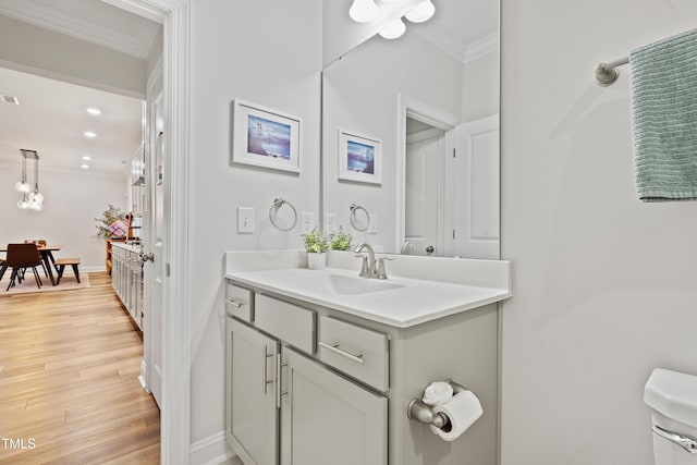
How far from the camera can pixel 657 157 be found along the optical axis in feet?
2.35

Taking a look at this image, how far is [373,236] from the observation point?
5.67 feet

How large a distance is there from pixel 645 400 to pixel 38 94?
5525mm

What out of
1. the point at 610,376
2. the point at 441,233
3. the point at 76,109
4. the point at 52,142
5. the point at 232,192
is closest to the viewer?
the point at 610,376

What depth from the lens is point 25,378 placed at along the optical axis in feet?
7.76

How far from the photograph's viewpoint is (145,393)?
87.3 inches

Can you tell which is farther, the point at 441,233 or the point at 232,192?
the point at 232,192

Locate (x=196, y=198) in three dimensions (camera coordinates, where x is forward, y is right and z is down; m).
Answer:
(1.52, -0.70, -0.15)

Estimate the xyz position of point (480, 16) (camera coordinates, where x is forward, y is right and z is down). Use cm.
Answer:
(122, 49, -79)

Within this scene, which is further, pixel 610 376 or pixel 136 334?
pixel 136 334

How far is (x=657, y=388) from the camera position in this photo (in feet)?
2.39

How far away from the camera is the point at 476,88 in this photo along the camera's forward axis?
4.02 feet

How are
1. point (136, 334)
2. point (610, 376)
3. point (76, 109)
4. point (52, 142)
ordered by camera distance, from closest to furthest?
point (610, 376), point (136, 334), point (76, 109), point (52, 142)

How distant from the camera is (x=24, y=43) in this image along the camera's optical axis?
6.73 ft

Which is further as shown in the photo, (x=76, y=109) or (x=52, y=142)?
(x=52, y=142)

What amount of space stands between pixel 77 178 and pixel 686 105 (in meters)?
10.7

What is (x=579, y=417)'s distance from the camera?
974mm

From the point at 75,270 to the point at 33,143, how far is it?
2409 mm

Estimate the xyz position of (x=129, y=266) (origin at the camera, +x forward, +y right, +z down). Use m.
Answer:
(3.74, -2.48, 0.38)

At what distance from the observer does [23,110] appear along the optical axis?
168 inches

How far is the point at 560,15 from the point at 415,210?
0.81 m

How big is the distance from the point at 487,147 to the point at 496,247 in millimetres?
365

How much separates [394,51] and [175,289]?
1497 mm
